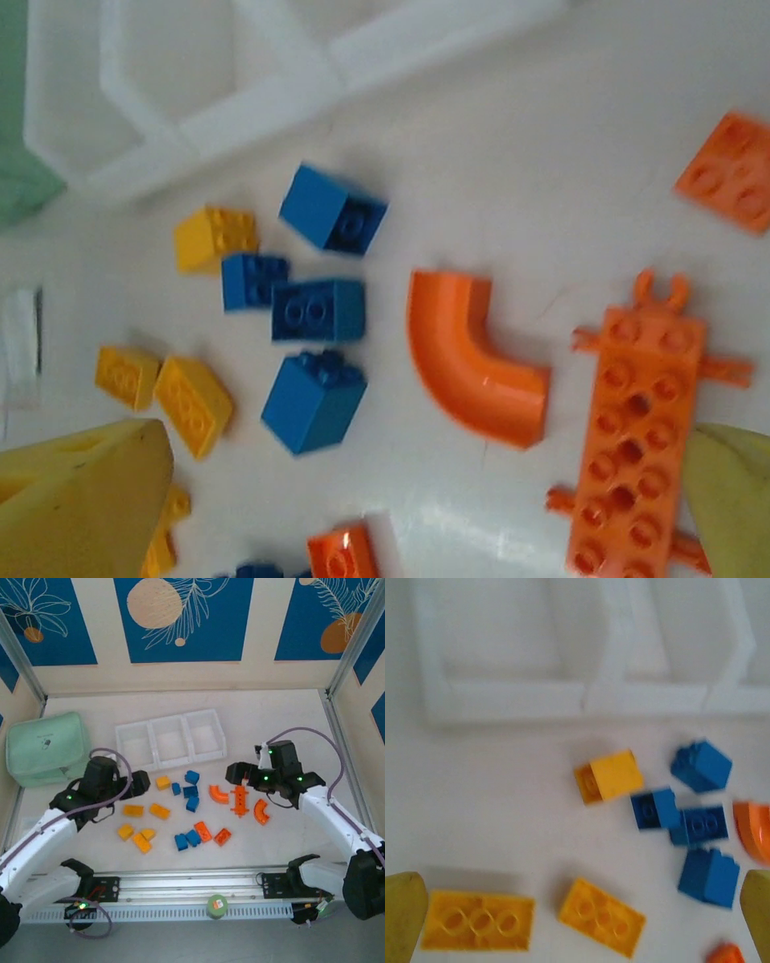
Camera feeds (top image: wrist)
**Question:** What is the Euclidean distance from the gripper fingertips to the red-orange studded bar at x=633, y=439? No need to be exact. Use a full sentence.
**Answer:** From the fingertips, the distance to the red-orange studded bar at x=633, y=439 comes to 114mm.

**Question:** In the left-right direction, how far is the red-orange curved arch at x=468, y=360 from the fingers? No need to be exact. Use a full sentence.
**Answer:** With respect to the gripper tips, the lateral displacement of the red-orange curved arch at x=468, y=360 is 18mm right.

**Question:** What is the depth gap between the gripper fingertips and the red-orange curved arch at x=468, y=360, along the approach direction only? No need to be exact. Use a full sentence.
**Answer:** The fingertips would draw even with the red-orange curved arch at x=468, y=360 after a forward move of 108mm.

